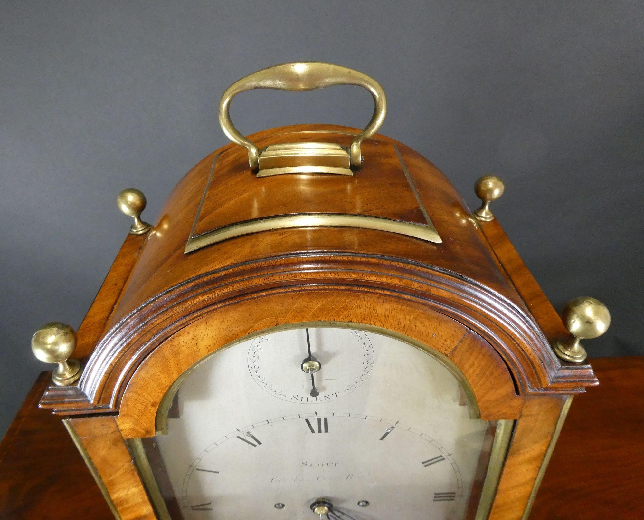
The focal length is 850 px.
Check whether the brass carrying handle located at 301,83 measures more than 0.04 meters from side to side. True or false?
Answer:
true
Quick question, how long is the brass trim line located at 311,223 in m? Reply in plain English.
Answer:
It's 0.132 meters long.
Depth of the brass trim line located at 311,223 from the viewer in m? Reply in plain English.
Answer:
Looks like 0.458 meters.
